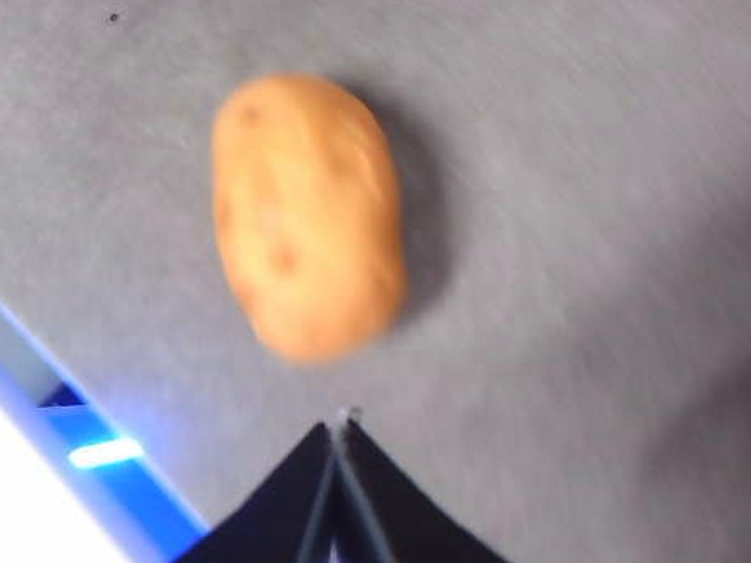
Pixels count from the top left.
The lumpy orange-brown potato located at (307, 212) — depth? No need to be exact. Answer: approx. 0.22 metres
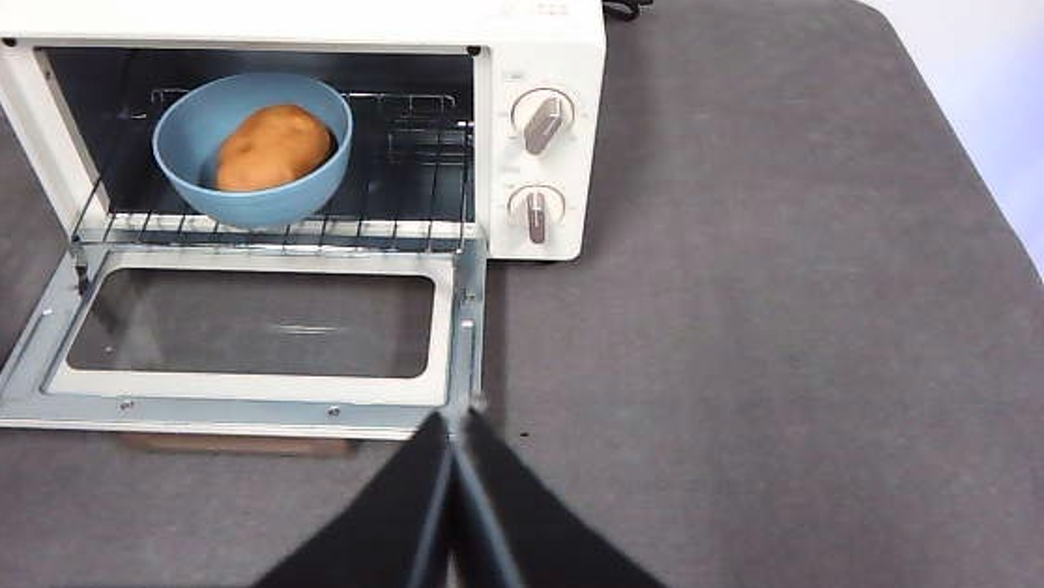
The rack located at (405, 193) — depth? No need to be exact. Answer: approx. 0.60 metres
